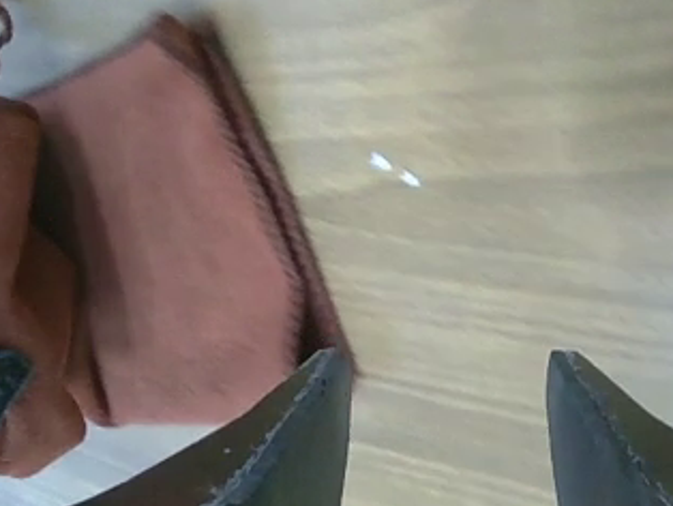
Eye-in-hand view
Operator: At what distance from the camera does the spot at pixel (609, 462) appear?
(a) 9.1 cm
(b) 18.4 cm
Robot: (a) 9.1 cm
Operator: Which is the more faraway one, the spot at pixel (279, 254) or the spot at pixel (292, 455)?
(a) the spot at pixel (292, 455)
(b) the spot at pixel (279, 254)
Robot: (b) the spot at pixel (279, 254)
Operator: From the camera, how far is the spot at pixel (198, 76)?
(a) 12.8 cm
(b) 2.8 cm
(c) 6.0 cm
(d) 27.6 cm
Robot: (d) 27.6 cm
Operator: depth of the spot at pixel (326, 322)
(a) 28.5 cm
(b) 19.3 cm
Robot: (a) 28.5 cm
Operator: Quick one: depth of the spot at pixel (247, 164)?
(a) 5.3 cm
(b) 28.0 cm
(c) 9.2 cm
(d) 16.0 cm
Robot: (b) 28.0 cm
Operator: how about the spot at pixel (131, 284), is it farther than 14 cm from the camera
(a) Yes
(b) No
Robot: (a) Yes
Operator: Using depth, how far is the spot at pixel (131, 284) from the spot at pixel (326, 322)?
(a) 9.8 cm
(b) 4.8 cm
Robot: (a) 9.8 cm
